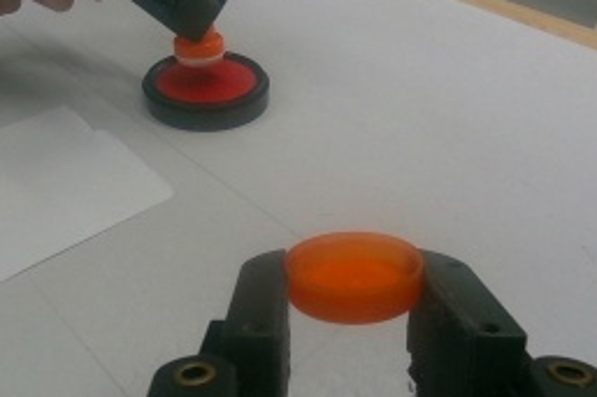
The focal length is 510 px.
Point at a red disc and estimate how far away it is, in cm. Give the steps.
Location: (212, 84)
Edges: (156, 86), (253, 78)
Apparent size = √((253 − 156)² + (86 − 78)²) = 97 px
Physical size ≈ 5.3 cm
Distance = focal length × physical size ÷ apparent size = 510 × 5.3 ÷ 97 = 27.9 cm
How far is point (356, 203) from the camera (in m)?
0.23
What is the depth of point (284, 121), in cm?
27.3
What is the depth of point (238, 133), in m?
0.26
